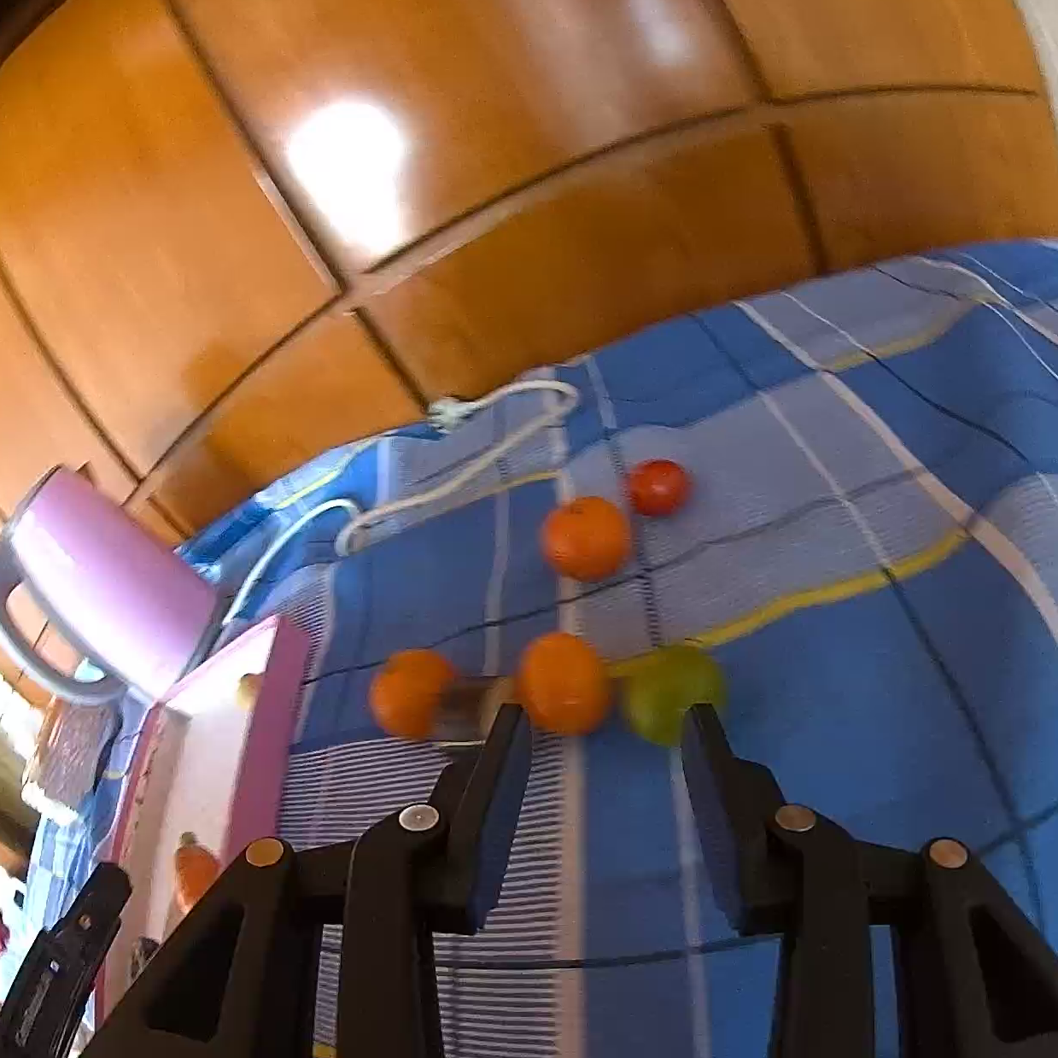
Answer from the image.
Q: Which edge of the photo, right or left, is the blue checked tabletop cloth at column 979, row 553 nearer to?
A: right
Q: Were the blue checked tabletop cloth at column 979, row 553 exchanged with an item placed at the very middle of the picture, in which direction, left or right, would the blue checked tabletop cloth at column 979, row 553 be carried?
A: left
